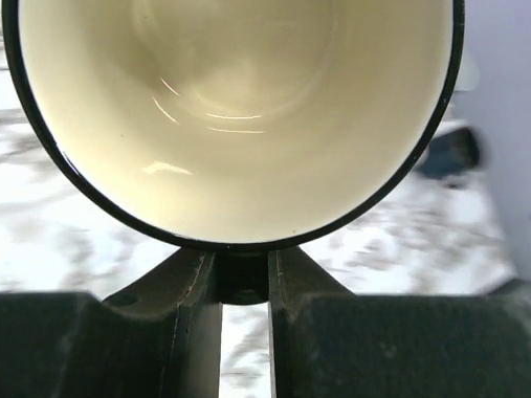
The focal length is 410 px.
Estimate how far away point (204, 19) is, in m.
0.135
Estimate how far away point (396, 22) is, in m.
0.101
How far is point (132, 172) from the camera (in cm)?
10.0
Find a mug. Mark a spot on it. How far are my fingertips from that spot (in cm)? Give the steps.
Where the fingertips would meet: at (248, 224), depth ≈ 14.9 cm
Mug: at (238, 79), depth ≈ 13.9 cm
Ahead = object depth - fingertip depth = 13.9 - 14.9 = -1.0 cm
Right of the fingertips ≈ -0.3 cm
Down from the fingertips ≈ -5.1 cm
Total distance = √(ahead² + right² + down²) = √((-1.0)² + (-0.3)² + (-5.1)²) = 5.2 cm
